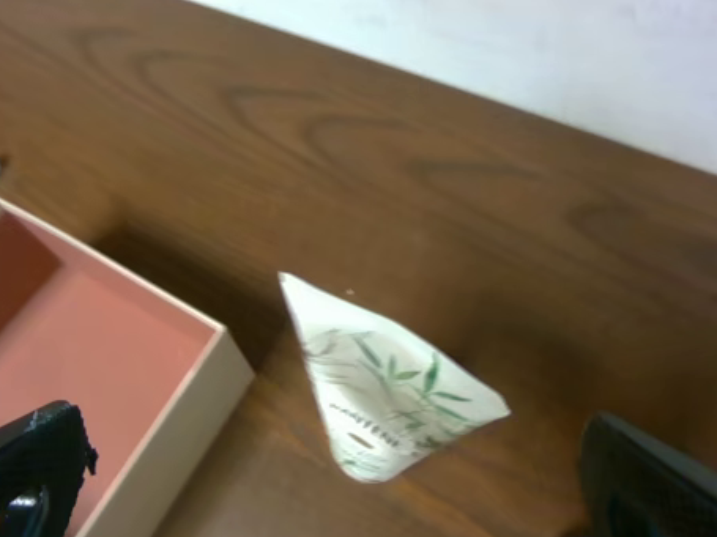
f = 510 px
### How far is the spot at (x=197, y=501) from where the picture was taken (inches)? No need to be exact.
12

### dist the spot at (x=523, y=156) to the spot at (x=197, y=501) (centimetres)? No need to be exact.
37

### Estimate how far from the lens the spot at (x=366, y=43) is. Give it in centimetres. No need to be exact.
49

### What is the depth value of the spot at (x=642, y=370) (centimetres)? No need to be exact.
36

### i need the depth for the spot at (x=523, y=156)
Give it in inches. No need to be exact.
18

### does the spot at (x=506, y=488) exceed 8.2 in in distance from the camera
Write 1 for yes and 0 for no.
1

